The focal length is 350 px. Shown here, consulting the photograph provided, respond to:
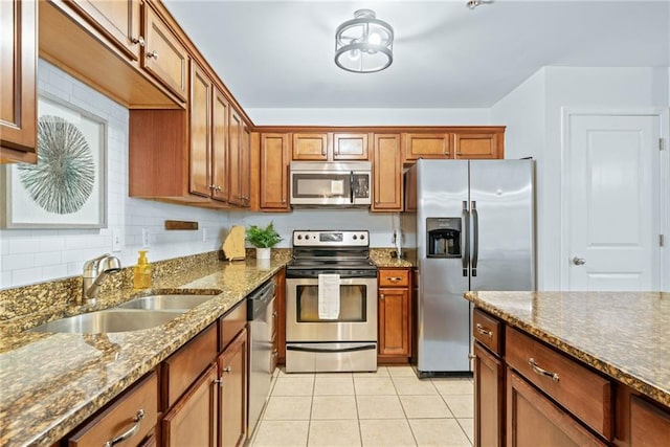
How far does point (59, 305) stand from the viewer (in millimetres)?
1379

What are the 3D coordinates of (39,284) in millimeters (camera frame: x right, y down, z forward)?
(-1092, 224, 1295)

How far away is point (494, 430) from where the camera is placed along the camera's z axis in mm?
1397

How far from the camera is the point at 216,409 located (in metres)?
1.41

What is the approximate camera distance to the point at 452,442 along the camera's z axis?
6.61 ft

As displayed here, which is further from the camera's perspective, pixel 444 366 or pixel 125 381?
pixel 444 366

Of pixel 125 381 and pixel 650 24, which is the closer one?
pixel 125 381

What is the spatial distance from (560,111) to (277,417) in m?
3.07

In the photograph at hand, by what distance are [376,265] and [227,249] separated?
1.37 meters

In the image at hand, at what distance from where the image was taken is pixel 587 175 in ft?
9.05

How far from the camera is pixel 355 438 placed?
2051mm

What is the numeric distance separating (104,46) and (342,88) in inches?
83.8

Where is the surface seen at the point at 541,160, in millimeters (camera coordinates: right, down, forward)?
(1640, -498, 2781)

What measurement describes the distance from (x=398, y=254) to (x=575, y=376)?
2.73m

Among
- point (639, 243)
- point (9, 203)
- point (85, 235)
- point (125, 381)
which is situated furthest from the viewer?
point (639, 243)

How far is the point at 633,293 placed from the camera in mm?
1593

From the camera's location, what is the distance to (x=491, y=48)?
2.42 metres

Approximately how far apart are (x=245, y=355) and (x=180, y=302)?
1.43 feet

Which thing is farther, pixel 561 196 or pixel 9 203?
pixel 561 196

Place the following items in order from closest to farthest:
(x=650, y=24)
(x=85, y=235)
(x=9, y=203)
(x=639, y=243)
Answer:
(x=9, y=203)
(x=85, y=235)
(x=650, y=24)
(x=639, y=243)

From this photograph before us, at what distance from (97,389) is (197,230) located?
2322 mm

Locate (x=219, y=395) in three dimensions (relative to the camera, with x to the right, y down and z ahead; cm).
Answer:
(-48, 71, 144)

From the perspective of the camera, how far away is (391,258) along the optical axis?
3.57 meters
